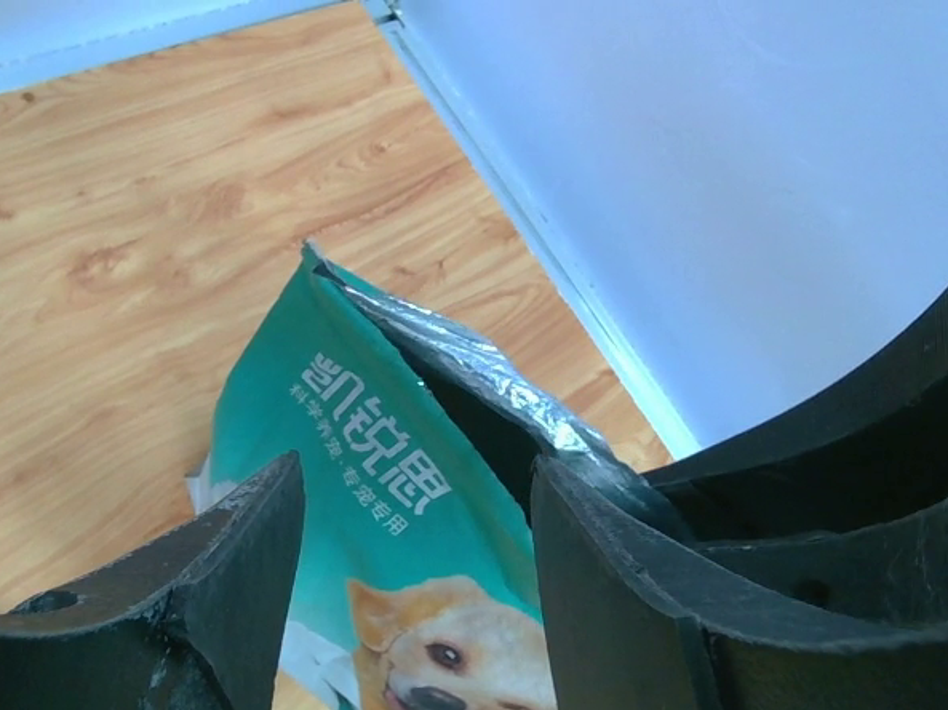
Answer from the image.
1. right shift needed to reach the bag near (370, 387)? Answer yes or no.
no
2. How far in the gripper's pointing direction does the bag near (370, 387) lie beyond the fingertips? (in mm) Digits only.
35
